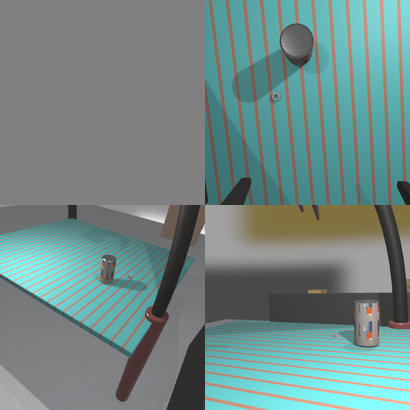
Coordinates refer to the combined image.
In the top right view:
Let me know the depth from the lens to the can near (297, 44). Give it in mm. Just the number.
330
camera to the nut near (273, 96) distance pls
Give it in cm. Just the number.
45
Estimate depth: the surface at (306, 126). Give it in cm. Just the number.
47
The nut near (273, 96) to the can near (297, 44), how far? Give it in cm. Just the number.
17
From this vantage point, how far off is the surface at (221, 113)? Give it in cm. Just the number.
46
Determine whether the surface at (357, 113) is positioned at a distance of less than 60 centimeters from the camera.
Yes.
